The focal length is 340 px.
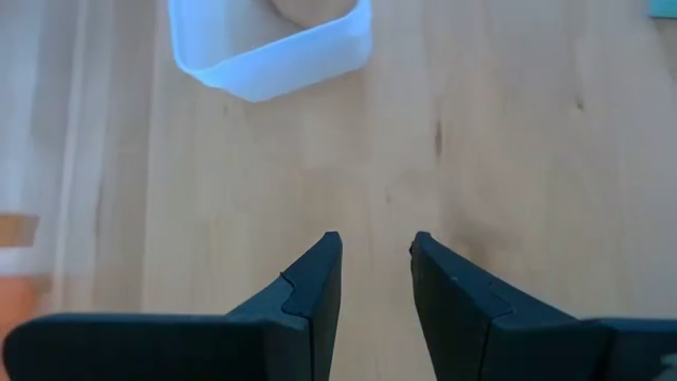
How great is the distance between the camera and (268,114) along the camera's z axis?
0.268 metres

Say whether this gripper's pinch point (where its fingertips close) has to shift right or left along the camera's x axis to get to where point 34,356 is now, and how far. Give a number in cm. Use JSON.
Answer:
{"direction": "left", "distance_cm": 4.3}

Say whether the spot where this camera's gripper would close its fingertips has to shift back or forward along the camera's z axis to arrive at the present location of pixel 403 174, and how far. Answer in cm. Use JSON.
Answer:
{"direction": "forward", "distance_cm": 12.7}

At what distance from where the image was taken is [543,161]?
218 millimetres

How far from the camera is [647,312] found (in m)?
0.193

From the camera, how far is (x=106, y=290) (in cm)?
27.3

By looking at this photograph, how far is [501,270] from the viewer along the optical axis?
0.213 meters

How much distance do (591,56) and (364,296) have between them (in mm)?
218

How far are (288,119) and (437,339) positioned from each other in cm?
21.3

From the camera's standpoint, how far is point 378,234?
233 millimetres

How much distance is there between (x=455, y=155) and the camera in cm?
23.1

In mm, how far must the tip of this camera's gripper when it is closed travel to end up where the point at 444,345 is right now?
38

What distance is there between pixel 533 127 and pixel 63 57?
0.421 meters

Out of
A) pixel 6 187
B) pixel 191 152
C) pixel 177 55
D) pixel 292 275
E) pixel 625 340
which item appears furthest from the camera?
pixel 6 187

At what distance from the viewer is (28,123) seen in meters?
0.326

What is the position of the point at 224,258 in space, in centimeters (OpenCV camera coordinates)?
(-8.7, 4.8, 25.5)

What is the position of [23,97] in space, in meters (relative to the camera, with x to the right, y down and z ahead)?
(-0.312, -0.094, 0.333)

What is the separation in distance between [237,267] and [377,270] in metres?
0.103

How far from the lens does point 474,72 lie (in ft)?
0.782

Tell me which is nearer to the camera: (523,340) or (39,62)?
(523,340)

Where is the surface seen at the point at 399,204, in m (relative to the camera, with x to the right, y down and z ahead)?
(0.039, 0.007, 0.234)

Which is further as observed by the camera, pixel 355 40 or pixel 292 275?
pixel 355 40

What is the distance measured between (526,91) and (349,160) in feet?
0.419

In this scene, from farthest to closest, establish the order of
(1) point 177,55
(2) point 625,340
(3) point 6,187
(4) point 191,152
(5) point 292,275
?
1. (3) point 6,187
2. (4) point 191,152
3. (1) point 177,55
4. (5) point 292,275
5. (2) point 625,340

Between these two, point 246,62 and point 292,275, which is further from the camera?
point 246,62

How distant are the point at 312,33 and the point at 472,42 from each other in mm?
120

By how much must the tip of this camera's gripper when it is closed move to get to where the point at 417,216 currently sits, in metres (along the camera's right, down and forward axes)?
(0.041, -0.004, 0.120)
